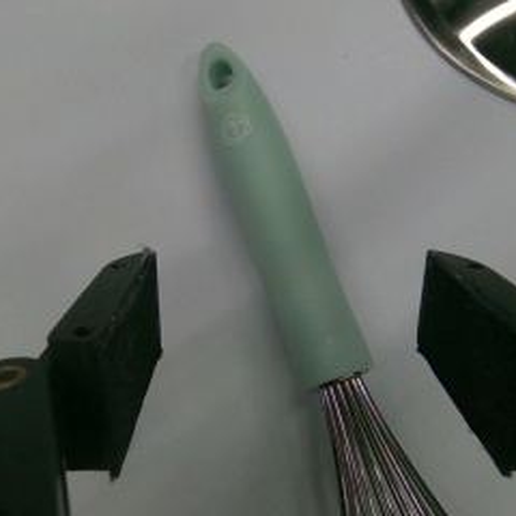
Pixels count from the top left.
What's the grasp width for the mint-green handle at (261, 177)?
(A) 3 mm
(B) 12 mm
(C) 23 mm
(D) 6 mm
C
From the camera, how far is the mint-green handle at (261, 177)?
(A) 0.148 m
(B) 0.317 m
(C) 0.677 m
A
